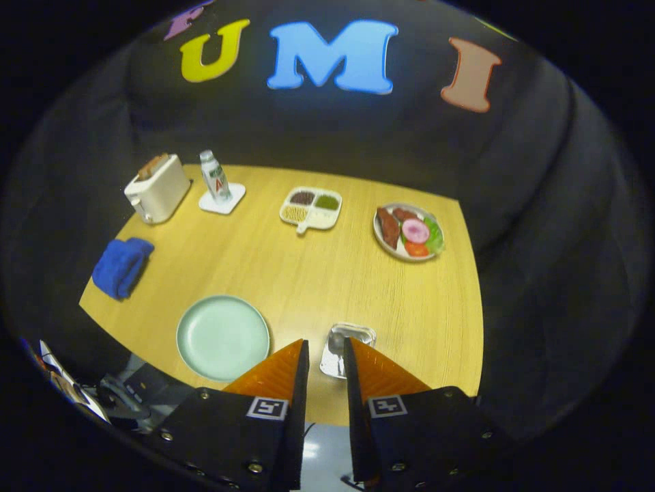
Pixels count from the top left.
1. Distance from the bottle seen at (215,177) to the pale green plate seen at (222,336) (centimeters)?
46.5cm
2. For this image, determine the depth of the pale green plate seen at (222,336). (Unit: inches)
15.0in
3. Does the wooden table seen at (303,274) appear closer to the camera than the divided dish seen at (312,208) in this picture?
yes
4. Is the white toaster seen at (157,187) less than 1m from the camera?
yes
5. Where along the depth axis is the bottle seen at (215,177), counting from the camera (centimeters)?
53.6cm
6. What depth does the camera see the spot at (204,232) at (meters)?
0.564m
